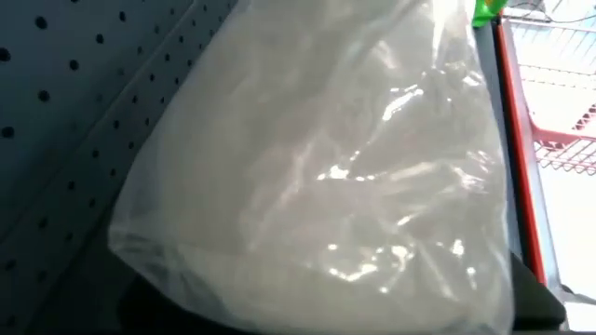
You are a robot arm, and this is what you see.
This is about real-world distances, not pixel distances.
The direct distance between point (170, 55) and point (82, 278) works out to 7.6 inches.
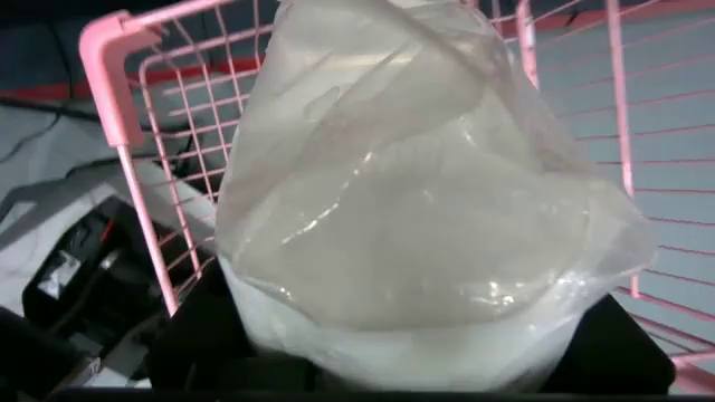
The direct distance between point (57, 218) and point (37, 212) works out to 1.6 inches.
